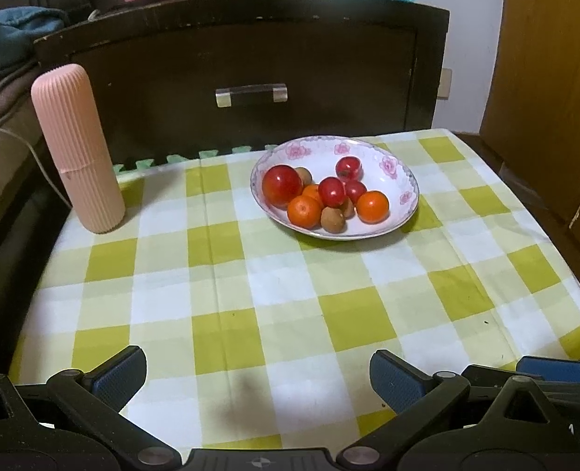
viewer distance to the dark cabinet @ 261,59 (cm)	39.0
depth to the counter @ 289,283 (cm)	30.5
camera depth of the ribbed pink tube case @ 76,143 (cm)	26.7
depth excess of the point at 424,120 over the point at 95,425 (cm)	41.4
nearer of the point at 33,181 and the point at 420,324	point at 420,324
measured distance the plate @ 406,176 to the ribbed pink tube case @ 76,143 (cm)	33.8
